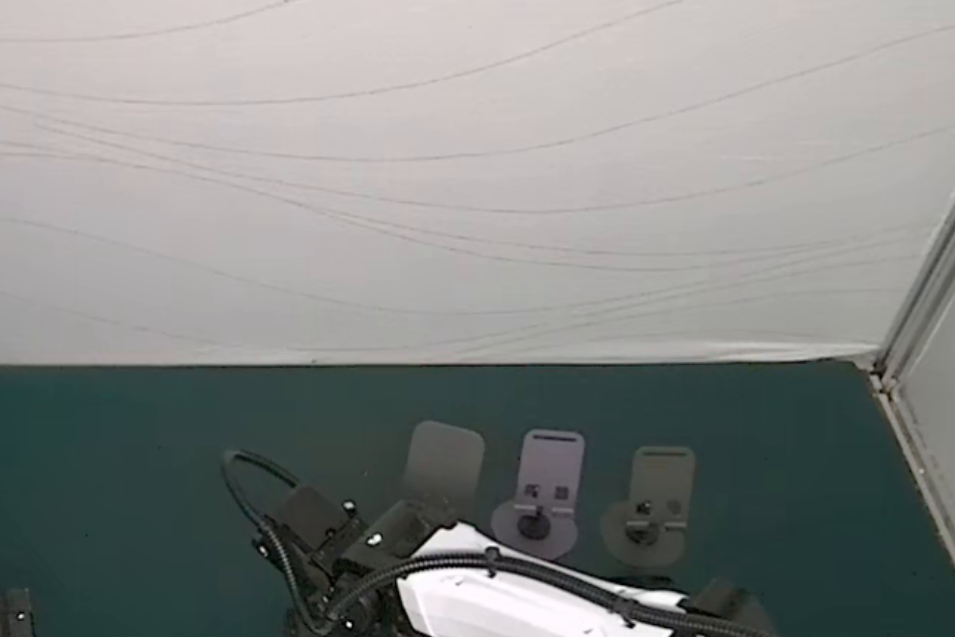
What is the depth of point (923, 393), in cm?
126.4
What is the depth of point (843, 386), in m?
1.25
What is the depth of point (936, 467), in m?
1.23
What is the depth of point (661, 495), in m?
1.04
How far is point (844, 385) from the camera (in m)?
1.26
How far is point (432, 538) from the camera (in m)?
0.70
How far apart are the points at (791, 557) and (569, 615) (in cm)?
57.6
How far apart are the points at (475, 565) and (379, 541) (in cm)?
8.3
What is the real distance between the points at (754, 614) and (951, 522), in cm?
73.6
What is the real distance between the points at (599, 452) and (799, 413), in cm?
34.6
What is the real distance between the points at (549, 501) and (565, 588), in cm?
43.5
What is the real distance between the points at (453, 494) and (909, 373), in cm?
62.7
